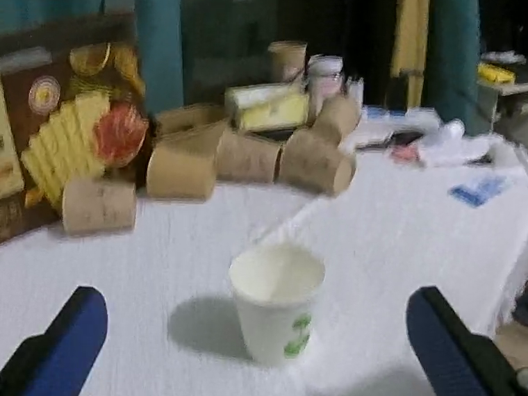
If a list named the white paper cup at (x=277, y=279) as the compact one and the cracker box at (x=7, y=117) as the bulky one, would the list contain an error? no
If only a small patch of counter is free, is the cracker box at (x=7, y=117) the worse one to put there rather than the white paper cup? yes
